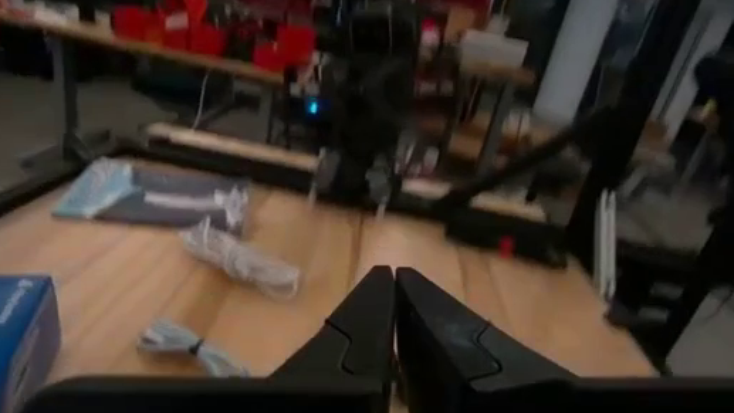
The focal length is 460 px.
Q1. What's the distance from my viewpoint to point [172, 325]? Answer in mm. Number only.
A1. 372

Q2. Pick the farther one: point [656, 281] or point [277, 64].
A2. point [277, 64]

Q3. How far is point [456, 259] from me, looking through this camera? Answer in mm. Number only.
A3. 610

